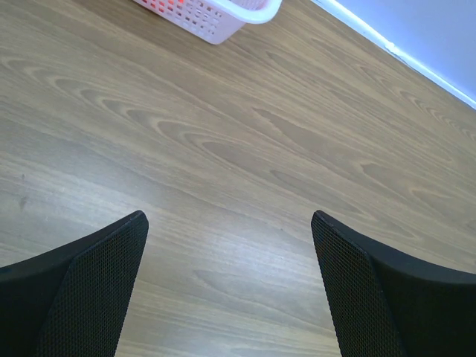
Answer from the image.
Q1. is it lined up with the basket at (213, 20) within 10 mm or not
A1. Nope

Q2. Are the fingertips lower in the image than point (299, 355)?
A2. Nope

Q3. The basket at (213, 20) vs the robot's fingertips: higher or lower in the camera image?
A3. Higher

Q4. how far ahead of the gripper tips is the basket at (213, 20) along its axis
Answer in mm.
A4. About 265 mm

